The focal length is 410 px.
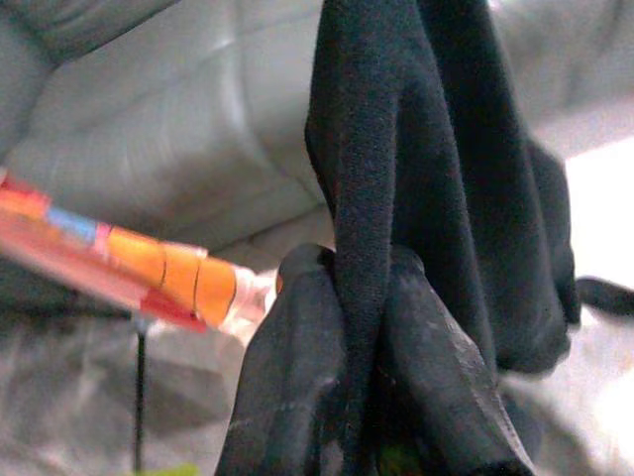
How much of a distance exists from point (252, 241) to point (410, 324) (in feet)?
3.111

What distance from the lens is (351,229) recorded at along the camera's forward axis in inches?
2.67

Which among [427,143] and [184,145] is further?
[184,145]

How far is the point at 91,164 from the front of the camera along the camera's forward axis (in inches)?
27.68

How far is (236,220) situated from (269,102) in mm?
295

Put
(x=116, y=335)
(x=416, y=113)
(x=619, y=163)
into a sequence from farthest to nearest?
(x=116, y=335) → (x=619, y=163) → (x=416, y=113)

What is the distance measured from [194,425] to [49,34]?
3.040 feet

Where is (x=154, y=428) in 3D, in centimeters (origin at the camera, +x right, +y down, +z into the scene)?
(-38.6, 45.1, 94.2)

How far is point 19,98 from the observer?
0.857 m

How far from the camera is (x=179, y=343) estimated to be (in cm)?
100.8

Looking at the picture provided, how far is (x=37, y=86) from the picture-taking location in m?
0.897

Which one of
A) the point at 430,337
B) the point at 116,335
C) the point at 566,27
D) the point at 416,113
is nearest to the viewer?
the point at 430,337

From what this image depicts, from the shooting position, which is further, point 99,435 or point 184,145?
point 99,435

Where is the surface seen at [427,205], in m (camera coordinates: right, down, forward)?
(0.026, -0.008, 0.096)

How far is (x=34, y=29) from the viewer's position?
0.873m

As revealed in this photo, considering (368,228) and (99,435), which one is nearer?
(368,228)

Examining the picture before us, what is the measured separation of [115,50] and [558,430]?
112.3 cm

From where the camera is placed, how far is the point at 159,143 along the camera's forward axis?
2.143ft

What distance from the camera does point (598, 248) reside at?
28.44 inches

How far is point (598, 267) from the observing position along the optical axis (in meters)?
0.708

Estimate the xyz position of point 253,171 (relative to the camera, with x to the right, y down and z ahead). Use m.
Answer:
(-0.107, -0.110, 0.663)

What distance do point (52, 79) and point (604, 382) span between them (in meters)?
1.262

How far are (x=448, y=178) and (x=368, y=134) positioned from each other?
0.115 ft
